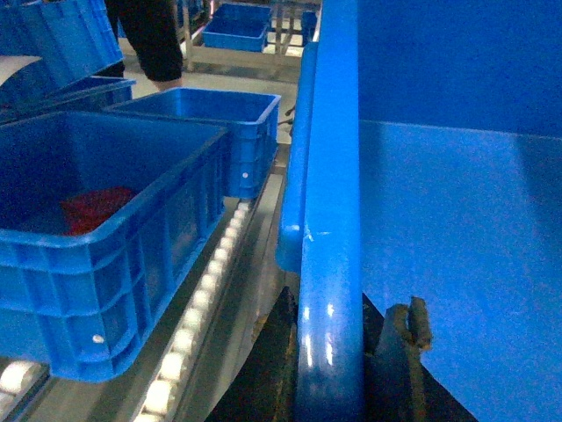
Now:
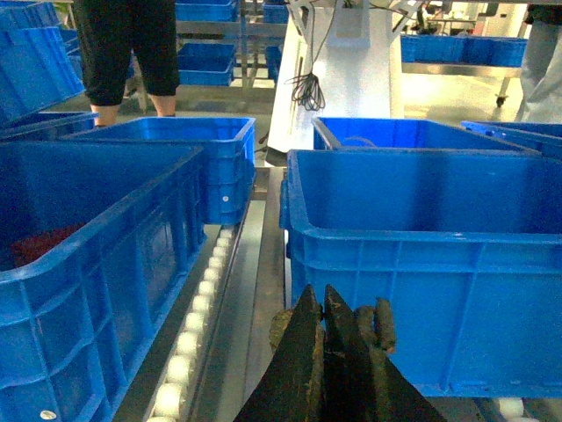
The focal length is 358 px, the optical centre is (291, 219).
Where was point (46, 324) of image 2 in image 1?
[99, 276]
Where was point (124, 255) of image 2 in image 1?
[155, 225]
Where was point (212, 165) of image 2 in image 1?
[235, 144]
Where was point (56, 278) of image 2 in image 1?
[108, 242]
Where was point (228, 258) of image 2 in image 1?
[243, 229]
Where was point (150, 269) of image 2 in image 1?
[175, 236]
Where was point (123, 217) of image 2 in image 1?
[156, 195]
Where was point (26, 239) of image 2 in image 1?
[73, 198]
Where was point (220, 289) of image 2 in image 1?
[233, 256]
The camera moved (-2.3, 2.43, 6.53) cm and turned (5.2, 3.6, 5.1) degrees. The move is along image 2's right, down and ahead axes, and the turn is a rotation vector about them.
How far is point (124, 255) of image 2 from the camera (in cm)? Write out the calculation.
Same point in image 1: (155, 225)
Lens distortion: small
Corrected for the turn = (155, 225) rotated by (-5.2, -3.6, -5.1) degrees = (130, 272)
Shift in y = 272 - 255 = 17 px
Pixels from centre = 272 - 219 = 53 px
Depth = (focal length × move down - pixels from centre × move ahead) / shift = (358 × 2.43 - 53 × 6.53) / 17 = (869.94 - 346.09) / 17 = 523.85 / 17 = 30.8 cm
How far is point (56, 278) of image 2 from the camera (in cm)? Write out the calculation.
Same point in image 1: (108, 242)
Lens distortion: small
Corrected for the turn = (108, 242) rotated by (-5.2, -3.6, -5.1) degrees = (81, 294)
Shift in x = 81 - 56 = 25 px
Pixels from centre = 81 - 291 = -210 px
Depth = (focal length × move right - pixels from centre × move ahead) / shift = (358 × (-2.3) - (-210) × 6.53) / 25 = (-823.4 - (-1371.3)) / 25 = 547.9 / 25 = 21.9 cm
